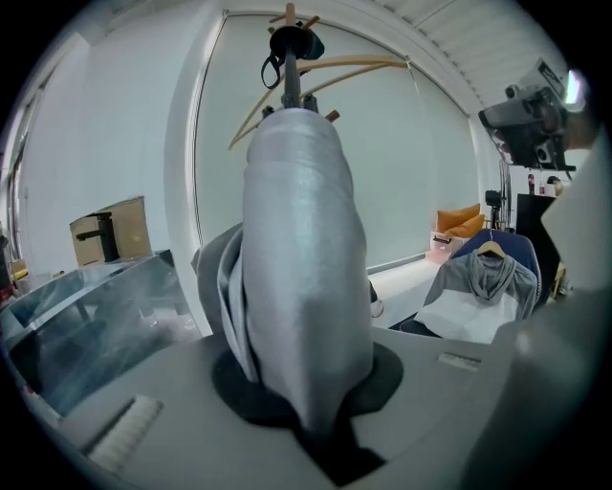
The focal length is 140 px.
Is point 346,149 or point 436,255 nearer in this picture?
point 346,149

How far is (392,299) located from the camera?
2.477ft

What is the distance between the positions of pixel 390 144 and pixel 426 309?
100.3 cm

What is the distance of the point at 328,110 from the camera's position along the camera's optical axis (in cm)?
63.3

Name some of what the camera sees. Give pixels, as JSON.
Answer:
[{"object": "handle", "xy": [290, 47]}, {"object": "grey fabric", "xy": [301, 269]}, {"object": "wooden coat rack", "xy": [367, 65]}]

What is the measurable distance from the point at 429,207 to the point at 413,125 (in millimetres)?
705

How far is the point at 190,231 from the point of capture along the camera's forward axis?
0.534 metres

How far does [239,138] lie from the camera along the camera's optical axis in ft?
1.025

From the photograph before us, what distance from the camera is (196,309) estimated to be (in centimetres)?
47.5

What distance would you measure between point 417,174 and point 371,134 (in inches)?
20.15

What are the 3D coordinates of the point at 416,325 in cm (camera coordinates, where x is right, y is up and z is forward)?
(44.9, -33.4, 45.8)

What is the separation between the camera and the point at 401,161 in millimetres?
830

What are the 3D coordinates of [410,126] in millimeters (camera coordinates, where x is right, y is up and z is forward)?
(833, 938, 809)

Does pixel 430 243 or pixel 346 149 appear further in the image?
pixel 430 243

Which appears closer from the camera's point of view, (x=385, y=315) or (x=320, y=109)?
(x=320, y=109)

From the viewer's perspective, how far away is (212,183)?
566 millimetres

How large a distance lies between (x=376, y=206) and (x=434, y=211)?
0.768 m

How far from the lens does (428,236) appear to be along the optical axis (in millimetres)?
1081
